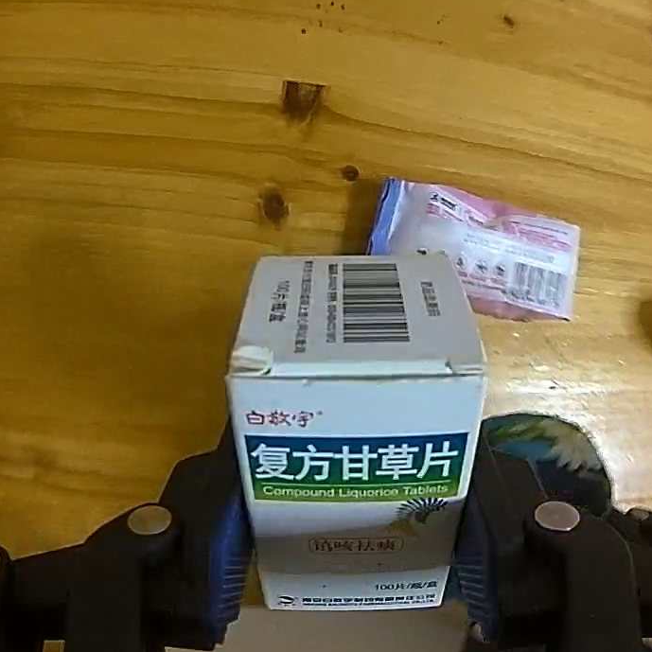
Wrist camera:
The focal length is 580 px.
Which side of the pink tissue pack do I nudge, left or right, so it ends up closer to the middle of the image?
right
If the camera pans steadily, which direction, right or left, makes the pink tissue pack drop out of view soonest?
left
